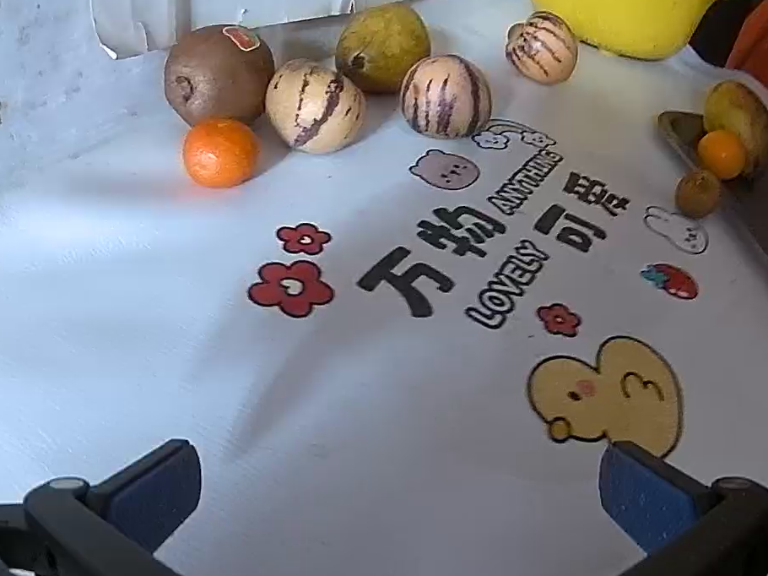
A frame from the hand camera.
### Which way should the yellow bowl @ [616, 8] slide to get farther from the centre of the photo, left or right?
right

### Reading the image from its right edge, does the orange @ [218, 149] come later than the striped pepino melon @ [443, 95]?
yes

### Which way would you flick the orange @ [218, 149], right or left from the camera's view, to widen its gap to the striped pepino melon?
left

